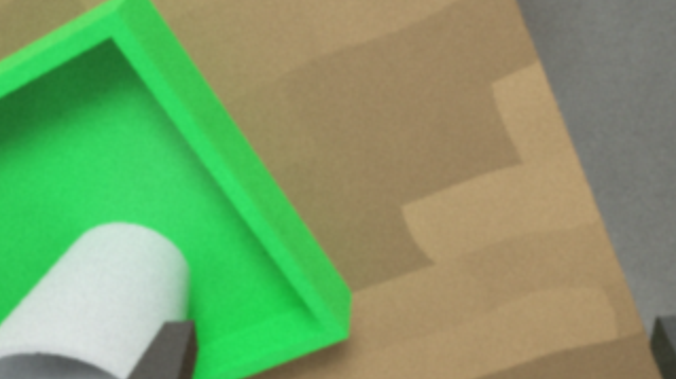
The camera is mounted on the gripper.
Query: Need depth of the tray at (51, 185) from the camera.
Result: 30.5 cm
Query: Q: distance between the cup at (77, 318) and the tray at (51, 185)?
Result: 7.0 cm
Query: The cup at (77, 318) closer than pixel (666, 248)?
Result: Yes
